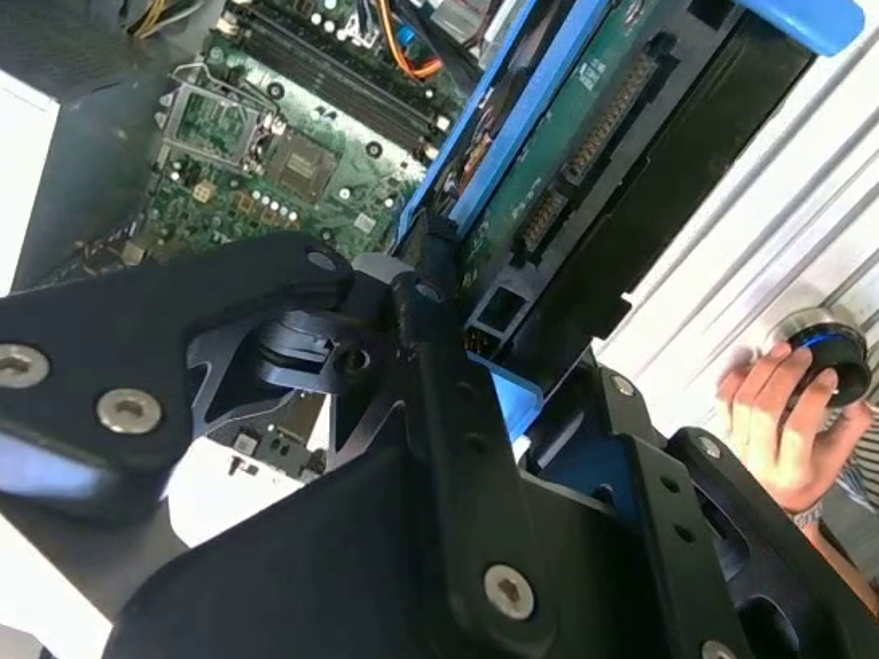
Width-wise, the square chip @ (299, 163) comes in at 0.043 m.
The square chip @ (299, 163) is at a depth of 0.446 m.
